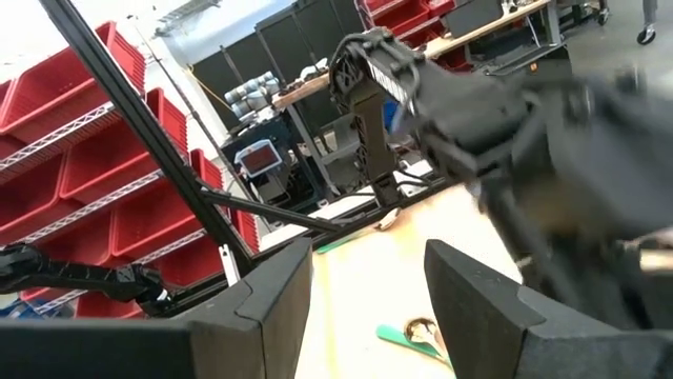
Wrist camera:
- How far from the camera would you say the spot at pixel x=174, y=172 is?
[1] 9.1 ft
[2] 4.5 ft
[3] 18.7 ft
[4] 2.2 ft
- [4] 2.2 ft
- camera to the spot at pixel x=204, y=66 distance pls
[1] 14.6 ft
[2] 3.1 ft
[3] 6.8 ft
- [1] 14.6 ft
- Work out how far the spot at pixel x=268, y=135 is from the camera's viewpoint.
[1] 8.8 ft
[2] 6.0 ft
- [1] 8.8 ft
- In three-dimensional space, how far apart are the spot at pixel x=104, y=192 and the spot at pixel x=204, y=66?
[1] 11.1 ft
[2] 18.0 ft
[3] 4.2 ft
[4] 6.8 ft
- [1] 11.1 ft
